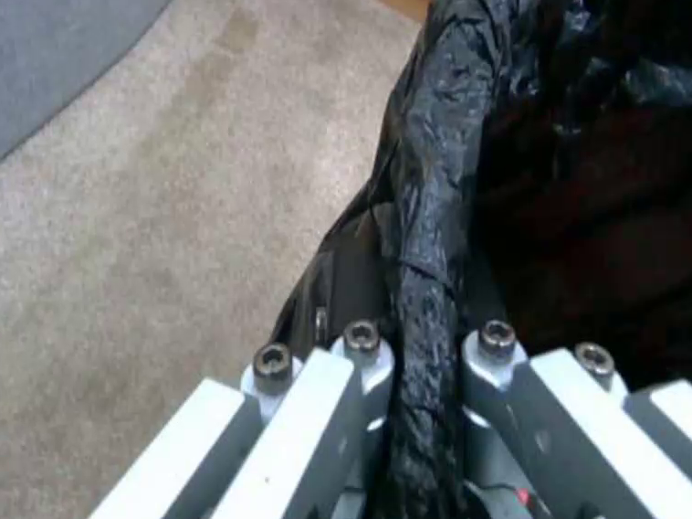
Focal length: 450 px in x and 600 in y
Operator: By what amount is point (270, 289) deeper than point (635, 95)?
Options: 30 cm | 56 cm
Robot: 30 cm
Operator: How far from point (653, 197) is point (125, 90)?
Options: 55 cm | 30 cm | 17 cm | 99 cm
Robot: 55 cm
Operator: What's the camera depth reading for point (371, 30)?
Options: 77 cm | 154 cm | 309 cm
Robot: 77 cm
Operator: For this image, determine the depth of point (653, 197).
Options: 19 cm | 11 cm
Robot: 19 cm
